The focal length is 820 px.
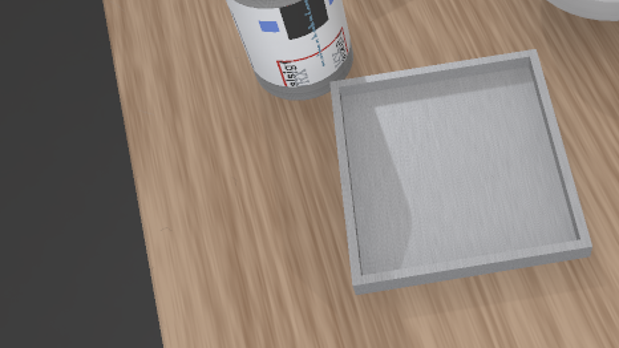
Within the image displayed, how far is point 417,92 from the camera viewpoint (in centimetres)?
53.9

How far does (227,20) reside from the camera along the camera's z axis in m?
0.61

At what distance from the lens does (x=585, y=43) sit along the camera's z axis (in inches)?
21.21

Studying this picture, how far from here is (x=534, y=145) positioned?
0.50 metres

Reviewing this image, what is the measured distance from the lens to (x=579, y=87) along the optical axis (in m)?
0.52

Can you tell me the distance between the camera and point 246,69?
22.82 inches

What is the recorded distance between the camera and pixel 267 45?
0.51 metres

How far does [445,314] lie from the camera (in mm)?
457
